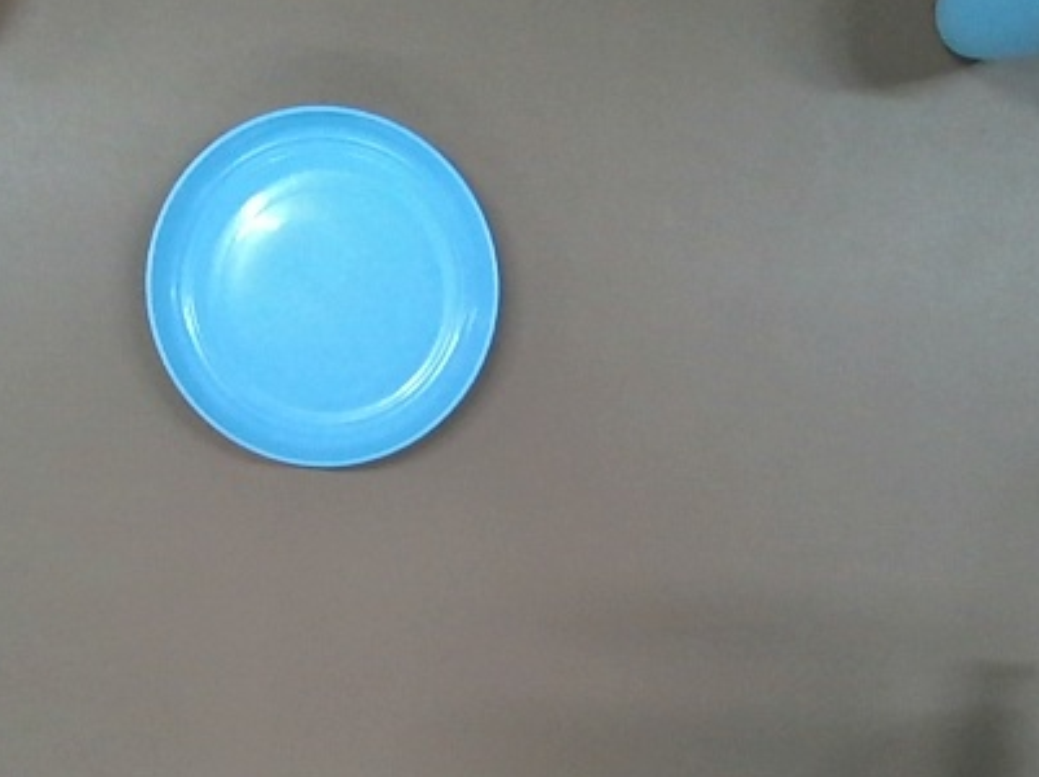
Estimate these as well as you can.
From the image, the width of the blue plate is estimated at 0.197 metres.
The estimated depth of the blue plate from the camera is 0.576 metres.
